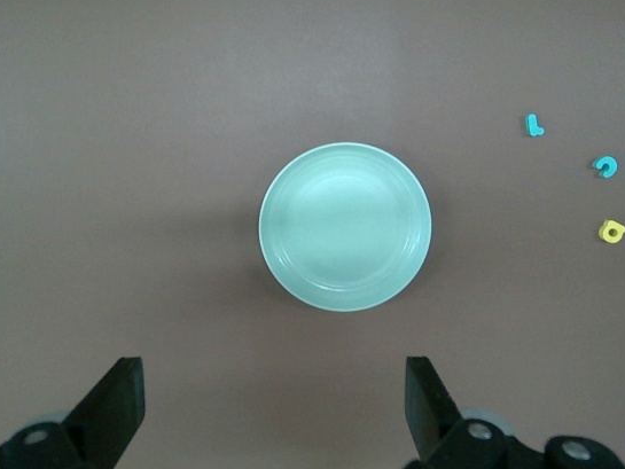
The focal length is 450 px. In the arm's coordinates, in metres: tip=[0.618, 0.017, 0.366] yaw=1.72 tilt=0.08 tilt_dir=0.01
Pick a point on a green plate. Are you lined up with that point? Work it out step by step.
Green plate: pixel (344, 213)
Where the gripper would land: (298, 199)
Offset right in the picture ≈ 0.054 m
Offset up in the picture ≈ -0.018 m
Picture right, in the arm's axes = (cos(yaw), sin(yaw)) = (cos(1.72), sin(1.72)) = (-0.149, 0.989)
Picture up, in the arm's axes = (-sin(yaw), cos(yaw)) = (-0.989, -0.149)
Move = offset right × picture right + offset up × picture up = 0.054 × (-0.149, 0.989) + (-0.018) × (-0.989, -0.149) = (0.010, 0.056) m
New position = tip + move = (0.618, 0.017) + (0.010, 0.056) = (0.628, 0.073) m
Length of the move = √(0.010² + 0.056²) = 0.057 m
Lined up (within 0.02 m)? 0.057 ≥ 0.02, so no
